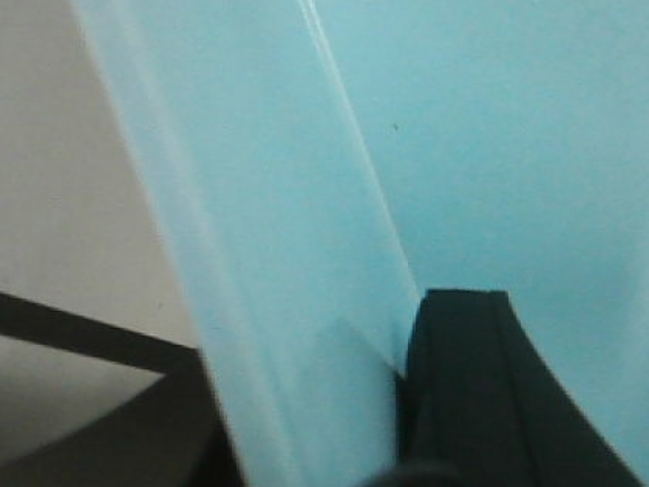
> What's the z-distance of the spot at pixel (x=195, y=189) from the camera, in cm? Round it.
around 8 centimeters
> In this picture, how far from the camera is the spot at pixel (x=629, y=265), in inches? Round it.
around 6 inches
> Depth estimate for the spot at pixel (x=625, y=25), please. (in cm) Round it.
around 14 centimeters
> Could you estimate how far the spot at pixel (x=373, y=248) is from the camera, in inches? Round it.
around 5 inches
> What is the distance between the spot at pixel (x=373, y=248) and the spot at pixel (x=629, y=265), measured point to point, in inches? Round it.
around 2 inches
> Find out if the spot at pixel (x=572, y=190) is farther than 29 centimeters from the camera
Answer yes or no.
no
